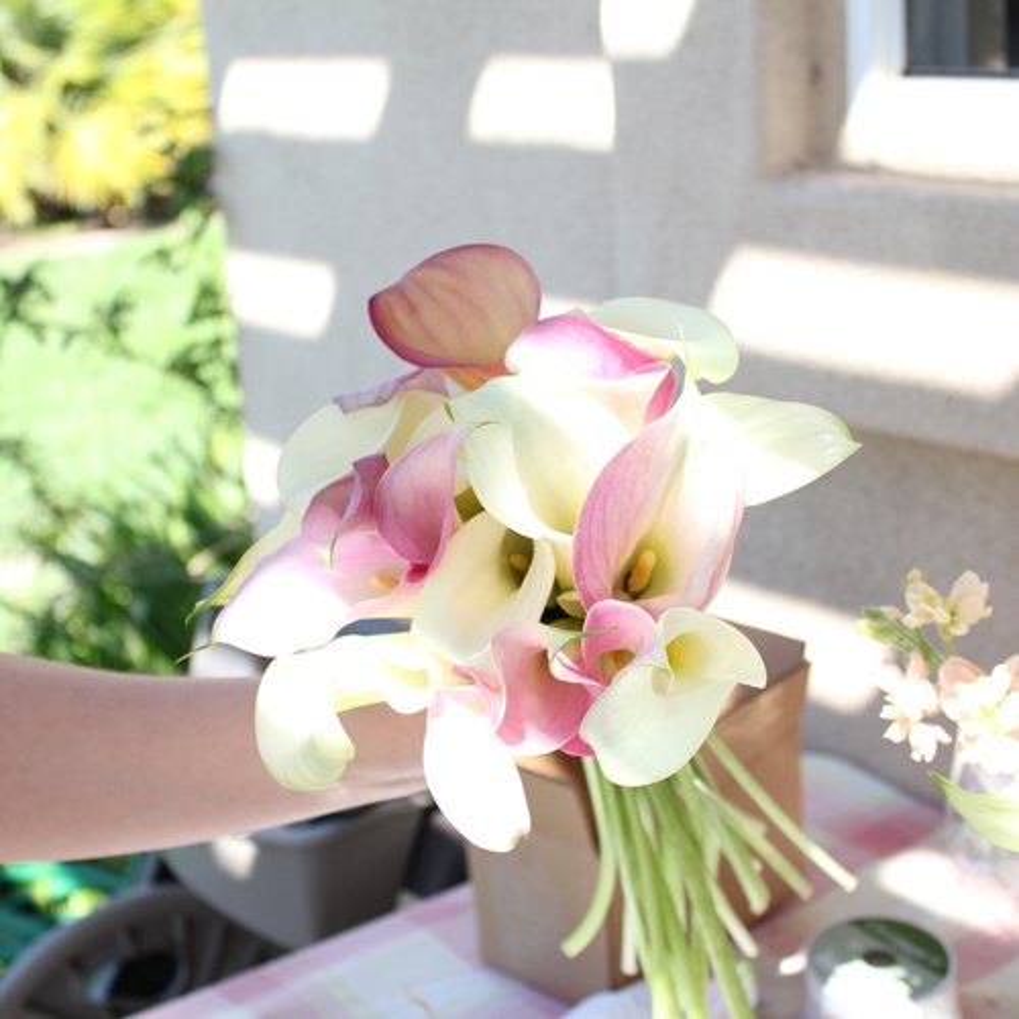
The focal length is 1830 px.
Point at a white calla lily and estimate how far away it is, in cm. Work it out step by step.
Pixel: (661, 687)
Edges: (604, 771), (712, 616)
Span in pixels = sqrt((712 - 604)**2 + (771 - 616)**2) = 189 px
Actual span ~ 8.9 cm
Depth = focal length * actual span / span in pixels = 1830 * 8.9 / 189 = 86.2 cm
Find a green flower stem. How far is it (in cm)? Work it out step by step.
Pixel: (602, 873)
Edges: (577, 954), (594, 761)
Span in pixels = sqrt((594 - 577)**2 + (954 - 761)**2) = 194 px
Actual span ~ 12.1 cm
Depth = focal length * actual span / span in pixels = 1830 * 12.1 / 194 = 114.1 cm
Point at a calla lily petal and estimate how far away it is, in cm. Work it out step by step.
Pixel: (661, 518)
Edges: (590, 608), (695, 404)
Span in pixels = sqrt((695 - 590)**2 + (608 - 404)**2) = 229 px
Actual span ~ 11.3 cm
Depth = focal length * actual span / span in pixels = 1830 * 11.3 / 229 = 90.3 cm
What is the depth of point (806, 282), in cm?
156.3
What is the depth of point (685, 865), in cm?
108.5
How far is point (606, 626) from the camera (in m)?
0.878
